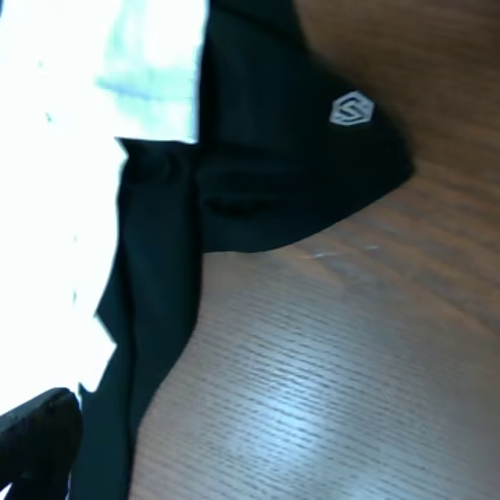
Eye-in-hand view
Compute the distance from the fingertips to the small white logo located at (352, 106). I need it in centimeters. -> 15.4 cm
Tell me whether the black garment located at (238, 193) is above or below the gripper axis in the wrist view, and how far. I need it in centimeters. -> up: 0.2 cm
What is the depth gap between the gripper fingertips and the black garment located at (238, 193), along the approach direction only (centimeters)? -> 13.3 cm
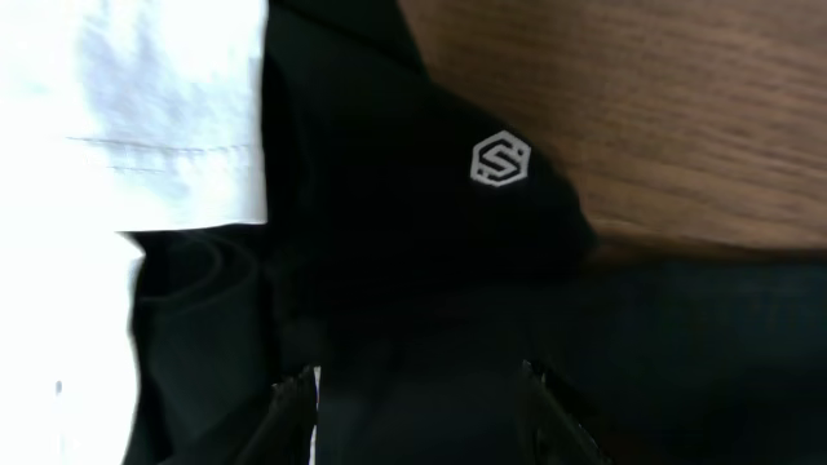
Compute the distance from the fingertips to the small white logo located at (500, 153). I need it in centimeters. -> 7.5 cm
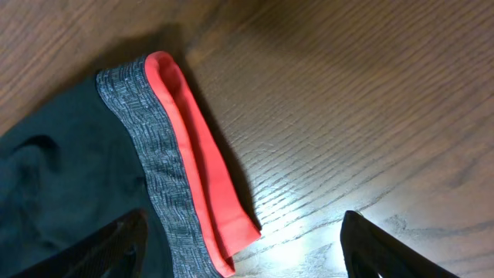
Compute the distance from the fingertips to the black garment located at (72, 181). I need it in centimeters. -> 20.5 cm
